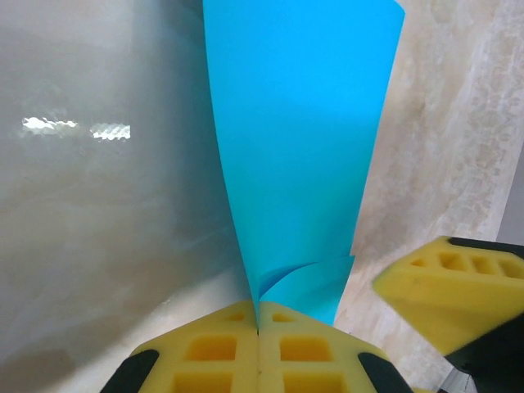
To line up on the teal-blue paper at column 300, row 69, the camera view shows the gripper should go up.
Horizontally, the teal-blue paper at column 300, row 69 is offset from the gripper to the right.
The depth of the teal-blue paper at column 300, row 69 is 4 in.
